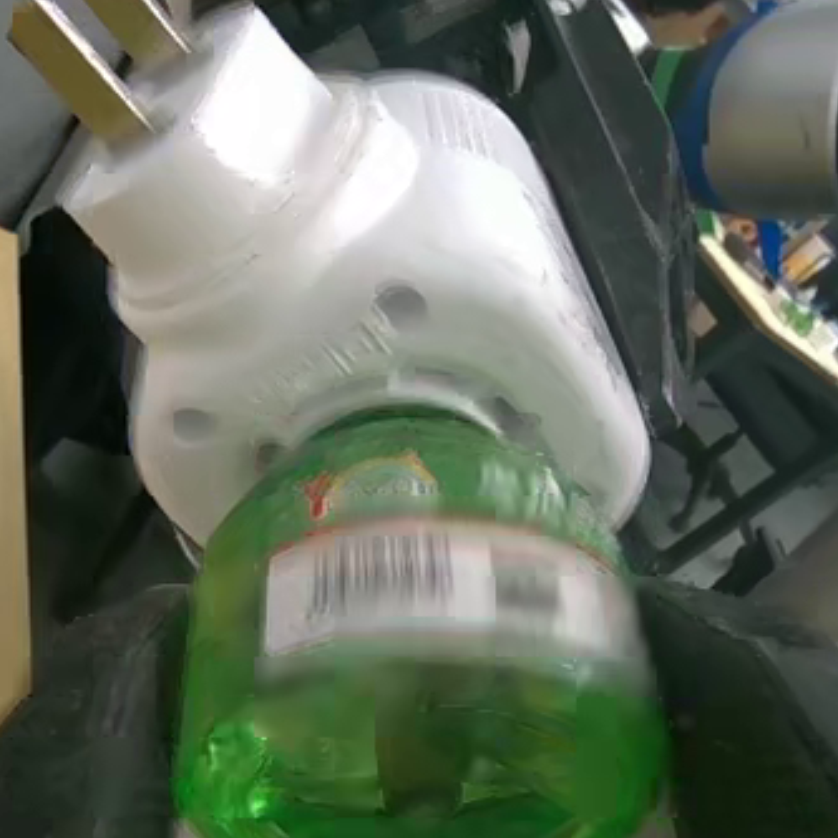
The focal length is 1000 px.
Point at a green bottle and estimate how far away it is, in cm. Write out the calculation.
Pixel: (421, 718)
Edge pixels: (191, 644), (645, 670)
Apparent size = sqrt((645 - 191)**2 + (670 - 644)**2) = 455 px
Physical size ~ 3.9 cm
Depth = focal length * physical size / apparent size = 1000 * 3.9 / 455 = 8.6 cm
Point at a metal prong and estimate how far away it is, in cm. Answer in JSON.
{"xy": [164, 44], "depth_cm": 10.9}
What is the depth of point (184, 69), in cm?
9.7
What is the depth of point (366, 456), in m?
0.088
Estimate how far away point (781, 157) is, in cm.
32.2
